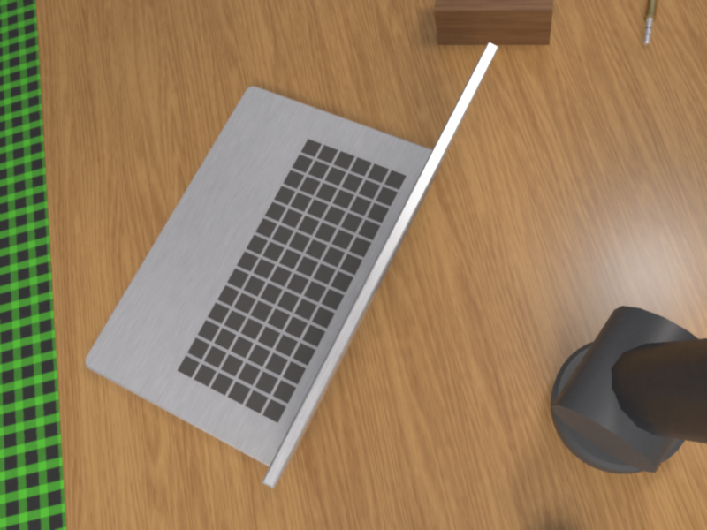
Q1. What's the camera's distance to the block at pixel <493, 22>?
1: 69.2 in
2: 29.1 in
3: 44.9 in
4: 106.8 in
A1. 2

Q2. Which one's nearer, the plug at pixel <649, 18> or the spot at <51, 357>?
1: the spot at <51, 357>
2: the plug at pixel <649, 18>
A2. 2

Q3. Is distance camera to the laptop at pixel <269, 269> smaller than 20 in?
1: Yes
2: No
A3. 2

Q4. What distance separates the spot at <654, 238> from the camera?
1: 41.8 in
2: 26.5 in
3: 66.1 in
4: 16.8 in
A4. 2

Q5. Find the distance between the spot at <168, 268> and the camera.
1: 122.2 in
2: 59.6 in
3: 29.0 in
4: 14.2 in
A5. 3

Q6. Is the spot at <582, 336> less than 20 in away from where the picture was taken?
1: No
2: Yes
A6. 1

